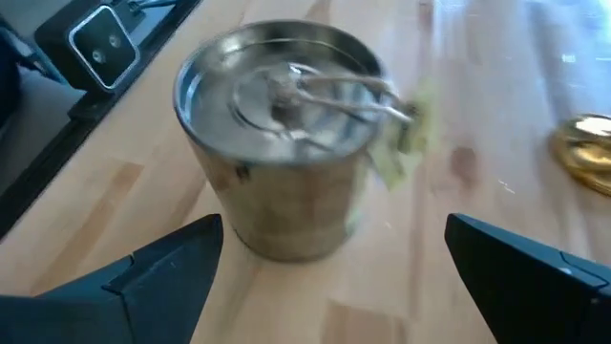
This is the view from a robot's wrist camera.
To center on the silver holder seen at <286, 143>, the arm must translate left.
